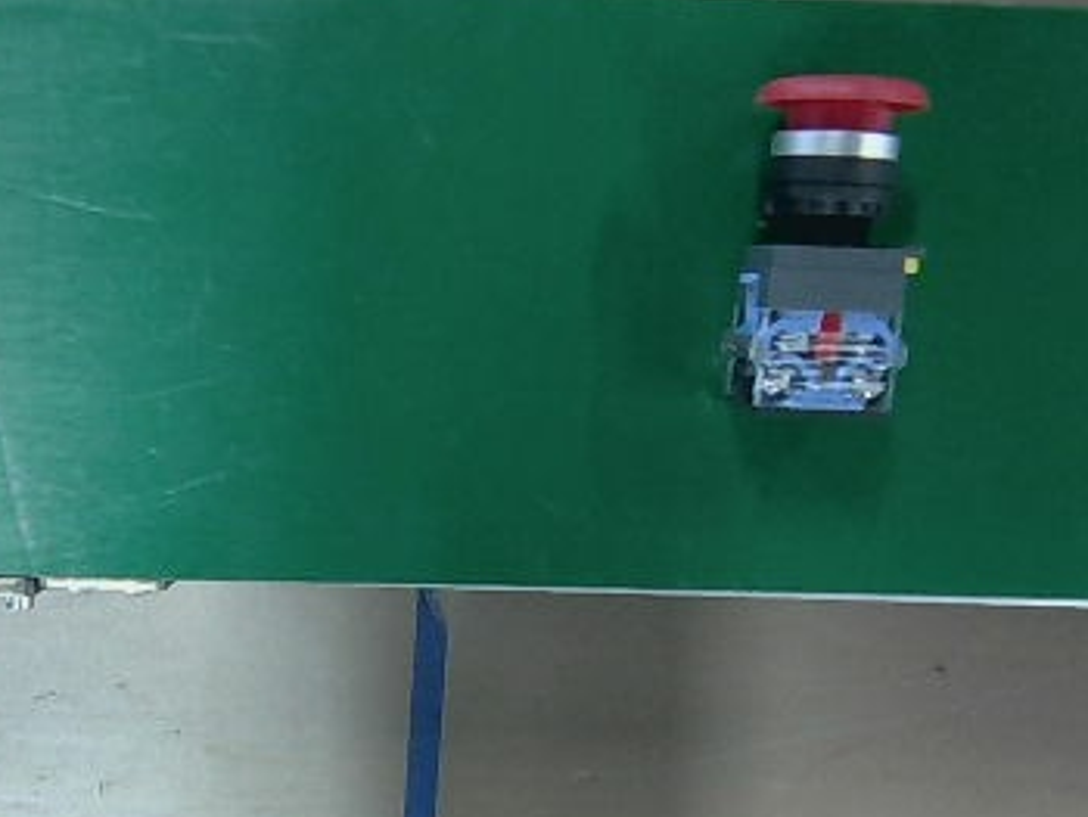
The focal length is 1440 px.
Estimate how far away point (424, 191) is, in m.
0.36
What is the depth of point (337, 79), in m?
0.36
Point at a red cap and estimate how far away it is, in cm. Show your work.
Pixel: (812, 100)
Edges: (760, 104), (927, 104)
Span in the image = 927 − 760 = 167 px
Real span ≈ 3.9 cm
Depth = focal length × real span / span in the image = 1440 × 3.9 / 167 = 33.6 cm
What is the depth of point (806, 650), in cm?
45.2
